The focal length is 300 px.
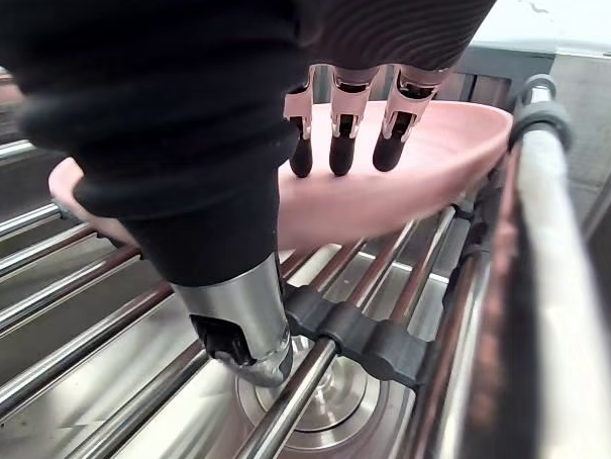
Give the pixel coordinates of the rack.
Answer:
(98,335)

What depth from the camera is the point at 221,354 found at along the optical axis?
0.262ft

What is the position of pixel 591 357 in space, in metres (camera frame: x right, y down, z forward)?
(0.066, 0.030, 0.070)

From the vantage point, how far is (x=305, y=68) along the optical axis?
58mm

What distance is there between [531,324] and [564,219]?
0.03 m

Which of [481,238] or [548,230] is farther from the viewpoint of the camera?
[481,238]

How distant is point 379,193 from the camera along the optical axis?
0.393 ft

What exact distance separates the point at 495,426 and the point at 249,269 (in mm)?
68

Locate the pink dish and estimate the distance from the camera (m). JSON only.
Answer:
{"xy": [392, 189], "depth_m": 0.119}

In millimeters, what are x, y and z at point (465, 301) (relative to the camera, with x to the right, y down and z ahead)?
(42, 19, 80)

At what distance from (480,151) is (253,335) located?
11.5 centimetres

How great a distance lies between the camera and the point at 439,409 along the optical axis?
60 millimetres

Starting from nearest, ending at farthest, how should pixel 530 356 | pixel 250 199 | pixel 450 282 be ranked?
pixel 250 199, pixel 530 356, pixel 450 282

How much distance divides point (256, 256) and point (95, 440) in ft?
0.23

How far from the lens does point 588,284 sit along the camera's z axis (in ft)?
0.21

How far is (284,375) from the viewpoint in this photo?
95 mm

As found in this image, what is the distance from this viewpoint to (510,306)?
0.192 ft

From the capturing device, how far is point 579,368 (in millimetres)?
69

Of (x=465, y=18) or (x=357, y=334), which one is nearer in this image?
(x=465, y=18)
